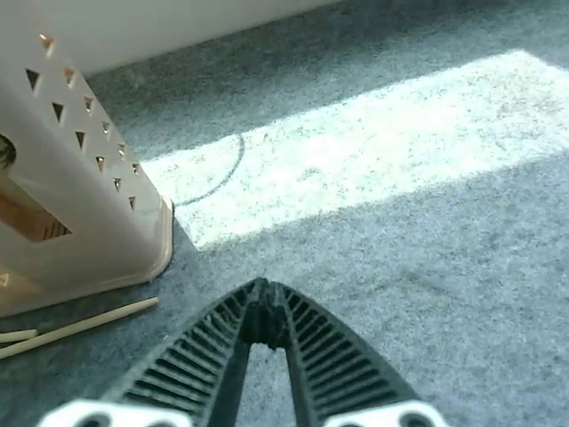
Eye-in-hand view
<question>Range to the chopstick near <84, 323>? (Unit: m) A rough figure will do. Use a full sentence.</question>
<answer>The distance between the lens and the chopstick near <84, 323> is 0.23 m.</answer>
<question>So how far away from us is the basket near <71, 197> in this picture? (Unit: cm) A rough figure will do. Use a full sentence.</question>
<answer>From where the picture was taken, the basket near <71, 197> is about 18 cm away.</answer>
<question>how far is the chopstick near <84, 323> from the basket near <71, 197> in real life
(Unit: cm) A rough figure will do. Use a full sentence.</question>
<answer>The Euclidean distance from the basket near <71, 197> to the chopstick near <84, 323> measures 8 cm.</answer>
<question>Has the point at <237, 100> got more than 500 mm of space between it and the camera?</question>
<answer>no</answer>
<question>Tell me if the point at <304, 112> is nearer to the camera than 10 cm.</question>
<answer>no</answer>
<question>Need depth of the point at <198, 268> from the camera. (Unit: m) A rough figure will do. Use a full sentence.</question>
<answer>The estimated depth of the point at <198, 268> from the camera is 0.24 m.</answer>
